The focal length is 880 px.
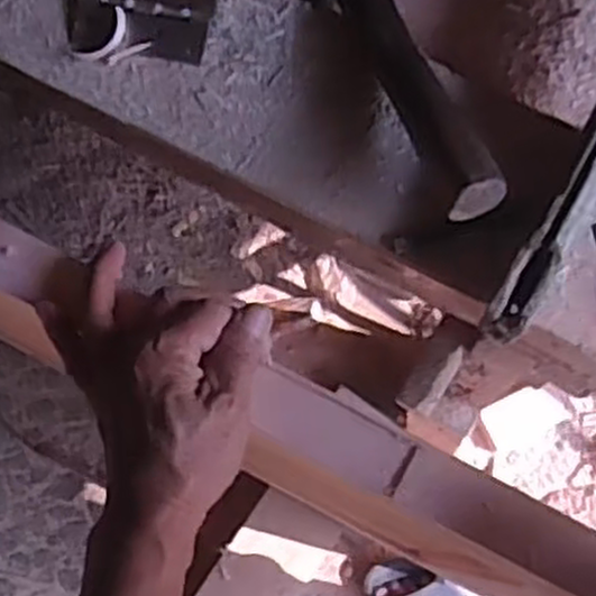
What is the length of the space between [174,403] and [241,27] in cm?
34.6

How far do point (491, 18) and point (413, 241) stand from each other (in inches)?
7.30

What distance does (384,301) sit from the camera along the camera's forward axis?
1329 mm

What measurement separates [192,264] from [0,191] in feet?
1.044

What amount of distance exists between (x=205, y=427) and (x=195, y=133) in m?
0.292

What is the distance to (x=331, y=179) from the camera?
2.083 feet

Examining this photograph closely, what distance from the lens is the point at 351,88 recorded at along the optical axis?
64.8 cm

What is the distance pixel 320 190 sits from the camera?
634 millimetres

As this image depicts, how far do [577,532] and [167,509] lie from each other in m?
0.206

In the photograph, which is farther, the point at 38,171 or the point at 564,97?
the point at 38,171

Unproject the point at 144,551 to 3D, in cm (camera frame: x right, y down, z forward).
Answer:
(-7.0, 11.5, 38.4)

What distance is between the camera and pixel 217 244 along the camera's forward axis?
1.303m

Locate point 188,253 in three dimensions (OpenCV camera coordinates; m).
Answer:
(-0.165, -0.064, 1.310)

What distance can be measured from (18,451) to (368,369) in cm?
53.3

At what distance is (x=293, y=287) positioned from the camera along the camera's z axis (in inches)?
51.44

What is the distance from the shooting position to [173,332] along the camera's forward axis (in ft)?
1.419

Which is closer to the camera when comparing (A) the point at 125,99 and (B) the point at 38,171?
(A) the point at 125,99

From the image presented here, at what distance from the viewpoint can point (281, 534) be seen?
3.949 feet

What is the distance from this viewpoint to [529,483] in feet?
4.071

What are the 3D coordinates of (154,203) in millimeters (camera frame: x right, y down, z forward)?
(-211, -135, 1294)
